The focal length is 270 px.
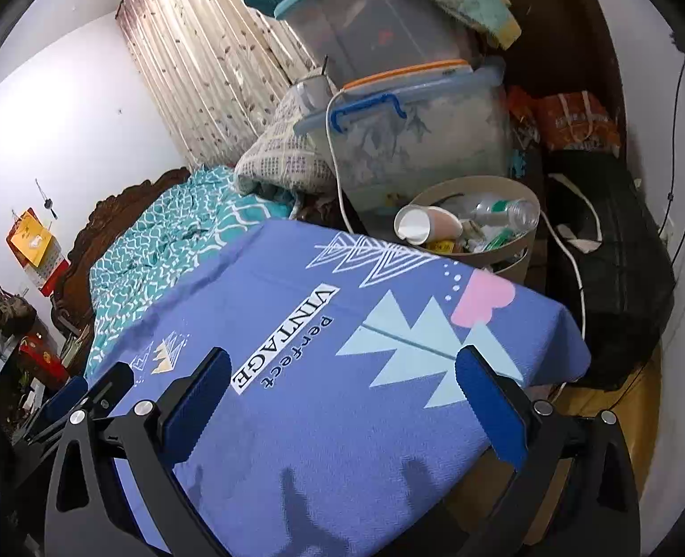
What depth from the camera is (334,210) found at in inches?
28.20

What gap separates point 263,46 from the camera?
0.961 m

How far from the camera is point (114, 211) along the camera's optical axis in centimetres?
156.8

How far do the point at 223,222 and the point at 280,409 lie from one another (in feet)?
2.298

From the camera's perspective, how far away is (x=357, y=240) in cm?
38.0

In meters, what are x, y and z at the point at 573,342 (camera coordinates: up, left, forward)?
(-0.056, -0.198, 0.168)

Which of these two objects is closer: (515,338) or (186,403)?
(186,403)

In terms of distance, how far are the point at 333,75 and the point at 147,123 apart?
2282 millimetres

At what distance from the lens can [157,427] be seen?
5.9 centimetres

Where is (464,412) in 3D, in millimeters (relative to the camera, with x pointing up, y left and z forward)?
(-93, -84, 160)

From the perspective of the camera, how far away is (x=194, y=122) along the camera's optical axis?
5.427 feet

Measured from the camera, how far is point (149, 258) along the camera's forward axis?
1181mm

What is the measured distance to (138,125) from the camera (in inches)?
63.40

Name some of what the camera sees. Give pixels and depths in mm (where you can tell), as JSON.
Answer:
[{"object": "black bag", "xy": [610, 274]}, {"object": "clear plastic bottle", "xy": [506, 210]}, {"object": "white cable", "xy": [327, 120]}, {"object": "beige round bin", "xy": [515, 248], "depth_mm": 287}, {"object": "white paper cup", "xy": [417, 223], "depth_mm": 330}]

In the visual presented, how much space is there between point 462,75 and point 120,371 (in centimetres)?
54.9

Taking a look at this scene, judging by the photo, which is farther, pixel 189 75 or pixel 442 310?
pixel 189 75

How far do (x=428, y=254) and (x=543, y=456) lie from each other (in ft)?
0.851

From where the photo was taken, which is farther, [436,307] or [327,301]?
[327,301]
